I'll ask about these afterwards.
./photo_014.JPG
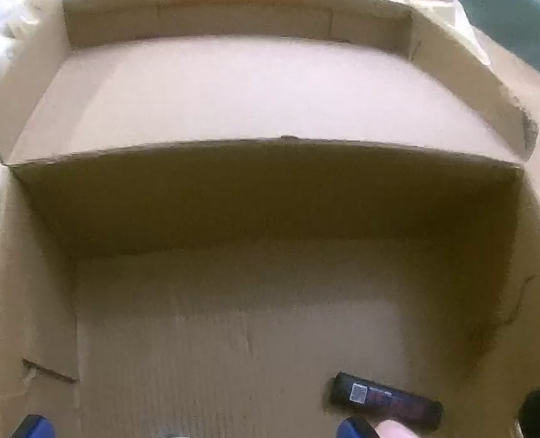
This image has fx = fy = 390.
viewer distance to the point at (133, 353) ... 21.0 centimeters
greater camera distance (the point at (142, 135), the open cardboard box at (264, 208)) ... the open cardboard box at (264, 208)
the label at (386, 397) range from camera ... 21.4 centimeters
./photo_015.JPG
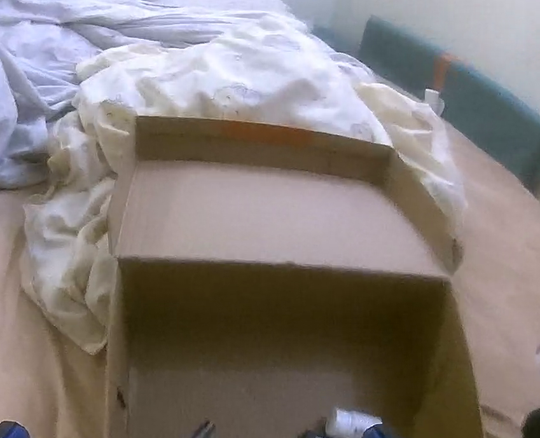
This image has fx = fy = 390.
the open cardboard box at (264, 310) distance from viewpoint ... 33.3 centimeters
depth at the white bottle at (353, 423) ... 29.8 centimeters
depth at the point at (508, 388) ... 40.5 centimeters
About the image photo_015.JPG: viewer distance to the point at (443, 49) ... 126.8 centimeters
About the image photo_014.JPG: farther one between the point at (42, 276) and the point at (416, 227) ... the point at (416, 227)
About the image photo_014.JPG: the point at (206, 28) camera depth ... 28.4 centimeters
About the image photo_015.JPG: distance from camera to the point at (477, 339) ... 45.7 centimeters
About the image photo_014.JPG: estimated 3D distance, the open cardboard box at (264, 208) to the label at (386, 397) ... 13.4 centimeters
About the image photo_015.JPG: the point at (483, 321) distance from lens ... 49.0 centimeters
